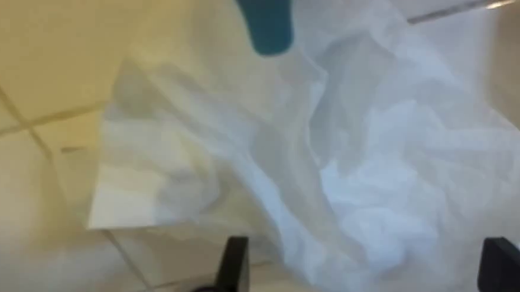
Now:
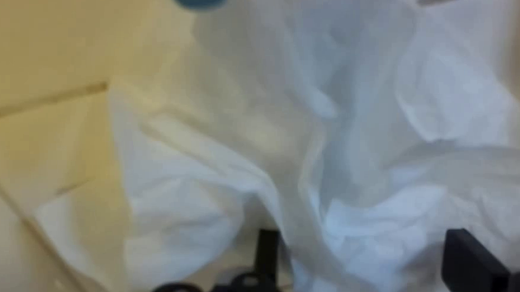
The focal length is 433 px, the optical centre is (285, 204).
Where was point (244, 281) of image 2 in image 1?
on the gripper
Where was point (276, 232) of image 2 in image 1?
moved
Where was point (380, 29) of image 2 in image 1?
[386, 42]
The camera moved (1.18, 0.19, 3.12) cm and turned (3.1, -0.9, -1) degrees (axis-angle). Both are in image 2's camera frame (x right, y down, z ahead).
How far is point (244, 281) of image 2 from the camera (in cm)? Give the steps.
Match in image 1: it moves with the camera, so can't triangulate
Depth by eye ~ 12.1 cm
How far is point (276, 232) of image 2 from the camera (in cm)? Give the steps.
Match in image 1: it moved, so can't triangulate
Depth by eye ~ 15.5 cm
